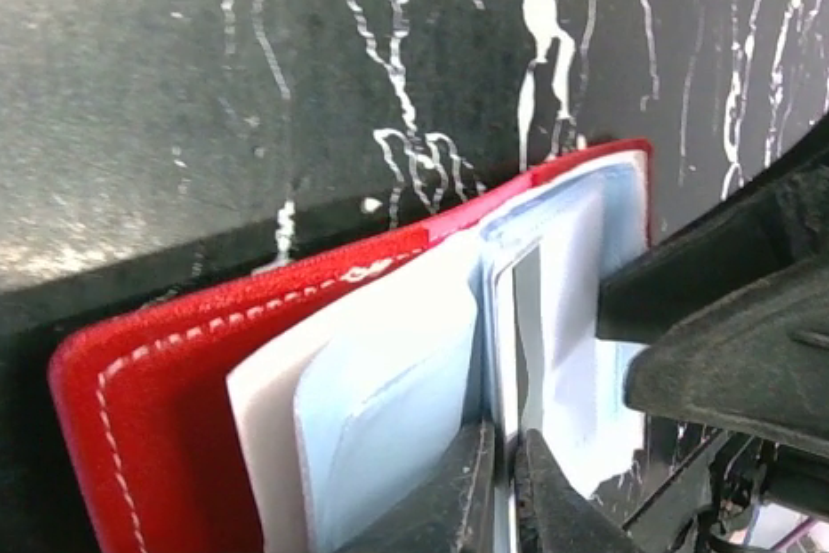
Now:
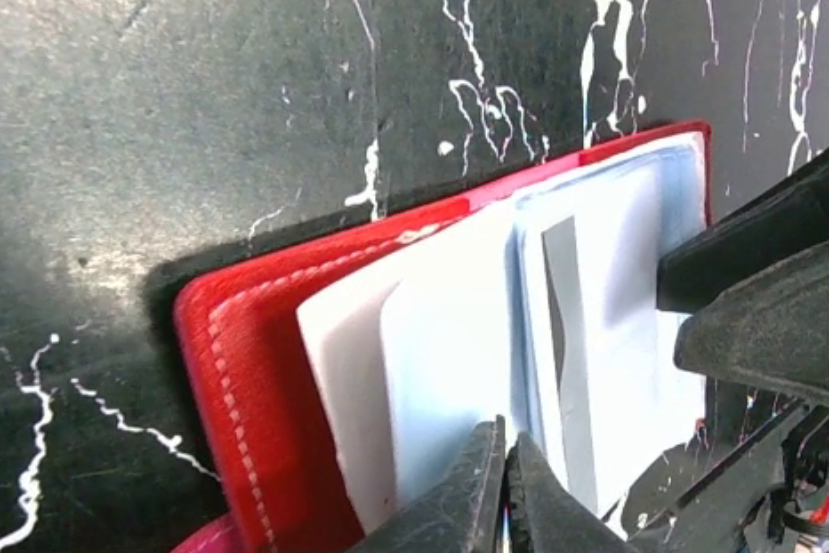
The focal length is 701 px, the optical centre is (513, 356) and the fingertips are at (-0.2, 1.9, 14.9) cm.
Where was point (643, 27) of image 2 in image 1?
[583, 63]
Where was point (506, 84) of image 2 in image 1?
[438, 131]
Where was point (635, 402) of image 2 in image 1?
[578, 437]
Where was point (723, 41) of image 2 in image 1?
[662, 75]
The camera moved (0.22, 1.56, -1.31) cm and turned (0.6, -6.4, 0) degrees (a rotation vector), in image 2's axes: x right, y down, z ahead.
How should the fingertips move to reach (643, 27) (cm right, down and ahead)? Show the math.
Same point in image 1: (583, 63)
Lens distortion: small
Corrected for the turn = (583, 63) rotated by (-0.6, 6.4, 0) degrees = (663, 67)
Shift in y = 67 - 27 = 40 px
Pixels from centre = 67 - 356 = -289 px
Depth = (focal length * move down - pixels from centre * move ahead) / shift = (701 * 1.56 - (-289) * (-1.31)) / 40 = (1093.56 - 378.59) / 40 = 714.97 / 40 = 17.9 cm
Right of the camera = (x - centre x) * depth / focal length = (643 - 513) * 17.9 / 701 = 3.3 cm
Down from the camera = (y - centre y) * depth / focal length = (27 - 356) * 17.9 / 701 = -8.4 cm
Offset = (right, down, depth) - fingertips = (3.3, -8.4, 17.9) - (-0.2, 1.9, 14.9) = (3.5, -10.3, 3.0) cm
Would closing now pinch that exact spot? no
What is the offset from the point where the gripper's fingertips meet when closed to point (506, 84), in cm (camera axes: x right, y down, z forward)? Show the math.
Same point in image 1: (438, 131)
Lens distortion: small
Corrected for the turn = (438, 131) rotated by (-0.6, 6.4, 0) degrees = (517, 140)
Shift in y = 140 - 84 = 56 px
Pixels from centre = 140 - 356 = -216 px
Depth = (focal length * move down - pixels from centre * move ahead) / shift = (701 * 1.56 - (-216) * (-1.31)) / 56 = (1093.56 - 282.96) / 56 = 810.6 / 56 = 14.5 cm
Right of the camera = (x - centre x) * depth / focal length = (506 - 513) * 14.5 / 701 = -0.1 cm
Down from the camera = (y - centre y) * depth / focal length = (84 - 356) * 14.5 / 701 = -5.6 cm
Offset = (right, down, depth) - fingertips = (-0.1, -5.6, 14.5) - (-0.2, 1.9, 14.9) = (0.1, -7.5, -0.4) cm
Would closing now pinch that exact spot? no
